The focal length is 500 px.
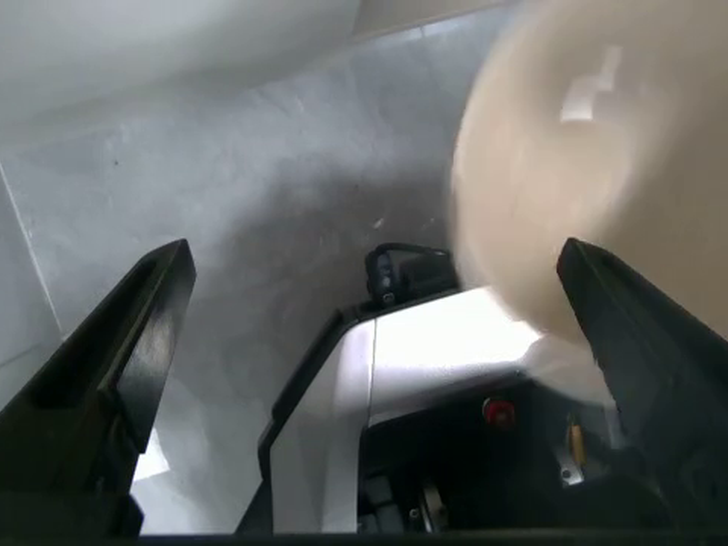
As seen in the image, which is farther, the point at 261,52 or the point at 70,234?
the point at 70,234

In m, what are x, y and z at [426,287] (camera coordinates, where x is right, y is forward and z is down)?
(0.057, 0.458, 0.013)

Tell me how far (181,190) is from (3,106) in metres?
0.30

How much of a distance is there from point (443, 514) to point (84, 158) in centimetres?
57.8

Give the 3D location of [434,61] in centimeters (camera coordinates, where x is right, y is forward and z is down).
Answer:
(8.9, 63.8, -27.1)

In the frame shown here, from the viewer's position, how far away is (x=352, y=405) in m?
0.45

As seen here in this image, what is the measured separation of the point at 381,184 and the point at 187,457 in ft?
1.56

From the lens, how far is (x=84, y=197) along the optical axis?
0.61 meters

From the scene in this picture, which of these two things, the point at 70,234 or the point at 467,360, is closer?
the point at 467,360

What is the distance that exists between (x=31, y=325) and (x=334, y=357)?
0.42 m

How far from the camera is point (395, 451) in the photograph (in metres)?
0.46

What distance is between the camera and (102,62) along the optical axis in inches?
11.86

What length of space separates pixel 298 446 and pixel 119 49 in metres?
0.35

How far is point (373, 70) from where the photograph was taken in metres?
0.63

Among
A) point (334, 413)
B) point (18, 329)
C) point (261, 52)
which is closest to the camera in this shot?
point (261, 52)

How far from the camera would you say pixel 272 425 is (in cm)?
47.7

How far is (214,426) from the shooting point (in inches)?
27.23

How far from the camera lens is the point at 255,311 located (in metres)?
0.67

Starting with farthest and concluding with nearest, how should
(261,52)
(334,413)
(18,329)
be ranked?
(18,329) > (334,413) > (261,52)

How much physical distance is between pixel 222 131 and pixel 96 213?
19.2 centimetres

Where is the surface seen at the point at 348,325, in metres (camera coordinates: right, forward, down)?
(-0.015, 0.438, 0.046)

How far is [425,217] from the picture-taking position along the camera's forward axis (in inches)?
26.50

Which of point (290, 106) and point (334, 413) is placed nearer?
point (334, 413)
